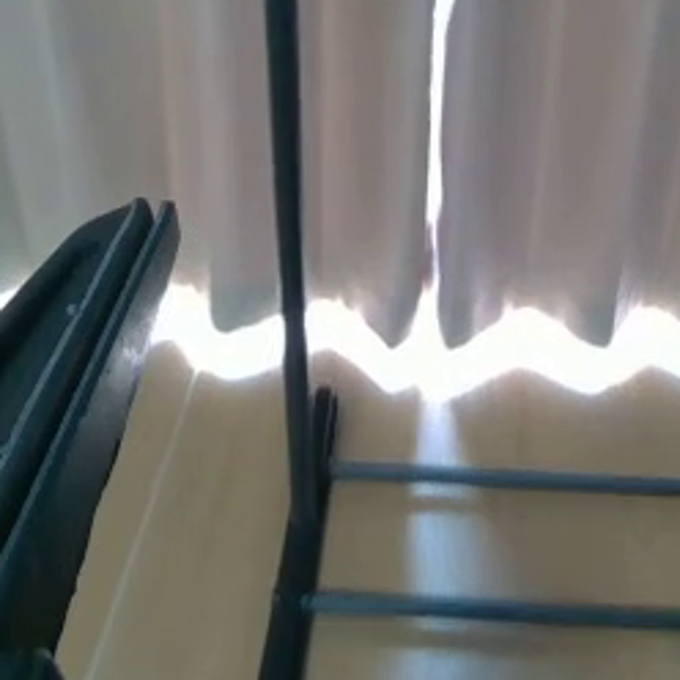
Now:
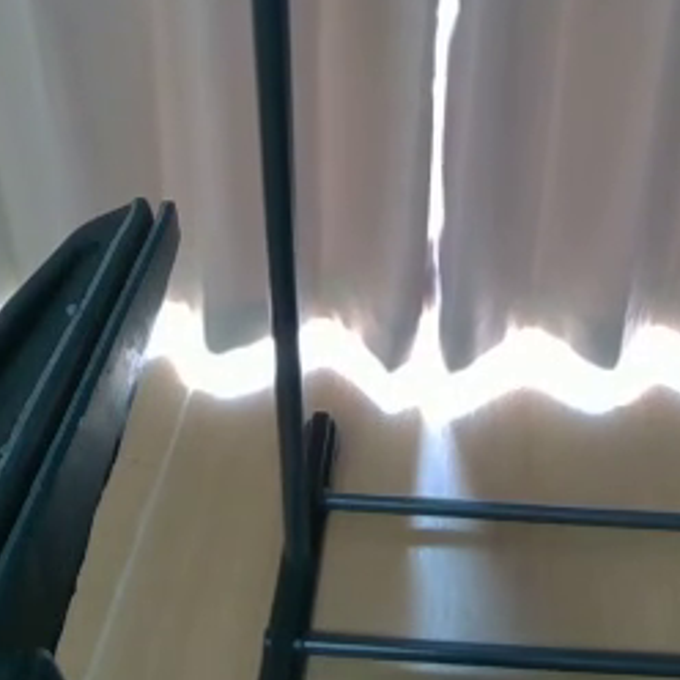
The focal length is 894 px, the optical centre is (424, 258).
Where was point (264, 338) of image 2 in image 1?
[271, 319]
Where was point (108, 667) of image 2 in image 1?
[121, 628]
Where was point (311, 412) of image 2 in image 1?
[315, 389]
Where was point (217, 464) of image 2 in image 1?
[225, 438]
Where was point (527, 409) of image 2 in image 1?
[524, 389]
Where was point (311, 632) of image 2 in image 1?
[318, 588]
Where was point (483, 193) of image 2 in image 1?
[480, 175]
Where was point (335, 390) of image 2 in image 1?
[338, 369]
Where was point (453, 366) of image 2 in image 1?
[452, 342]
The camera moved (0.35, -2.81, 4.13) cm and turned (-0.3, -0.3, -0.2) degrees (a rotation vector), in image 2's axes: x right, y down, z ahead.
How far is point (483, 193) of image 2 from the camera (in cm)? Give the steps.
In image 1: (480, 175)
Lens distortion: small
Corrected for the turn = (480, 175) rotated by (0.3, 0.3, 0.2) degrees = (485, 170)
Shift in y = 170 - 193 = -23 px
Pixels from centre = 170 - 258 = -88 px
Depth = (focal length × move down - pixels from centre × move ahead) / shift = (894 × (-2.81) - (-88) × 4.13) / (-23) = (-2512.14 - (-363.44)) / (-23) = -2148.7 / (-23) = 93.4 cm
